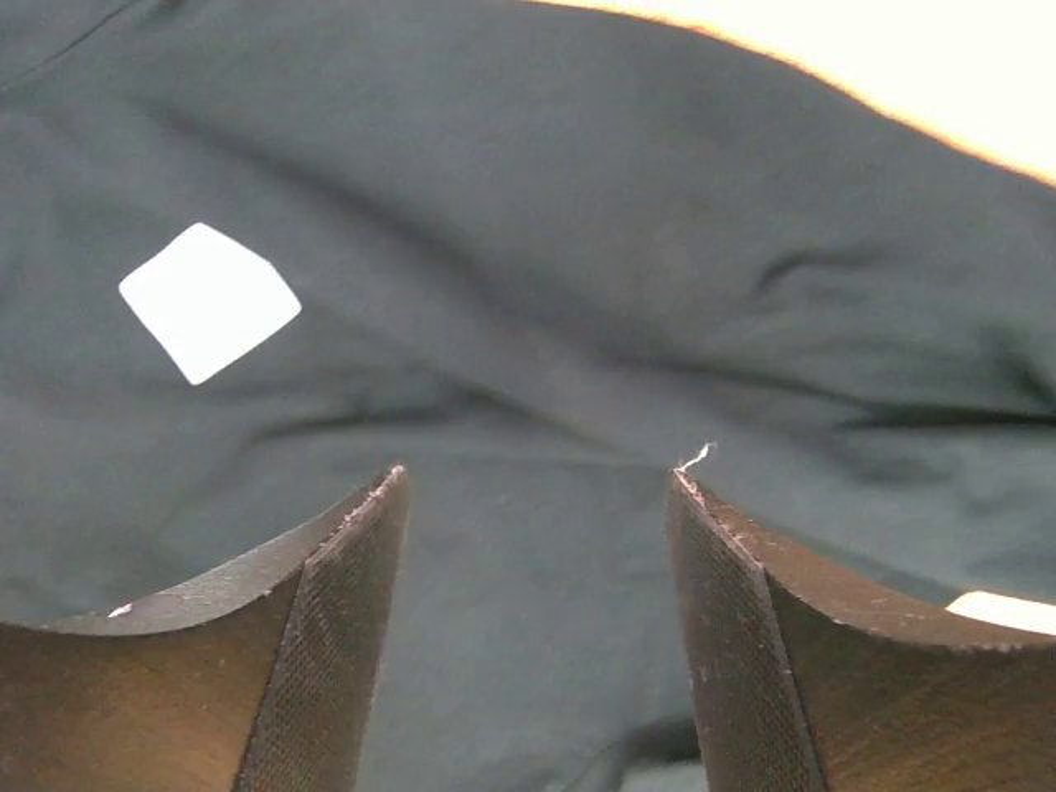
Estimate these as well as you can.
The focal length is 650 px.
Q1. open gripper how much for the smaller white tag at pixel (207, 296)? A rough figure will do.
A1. approximately 2 in

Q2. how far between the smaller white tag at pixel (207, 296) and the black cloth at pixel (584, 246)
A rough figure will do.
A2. approximately 6 in

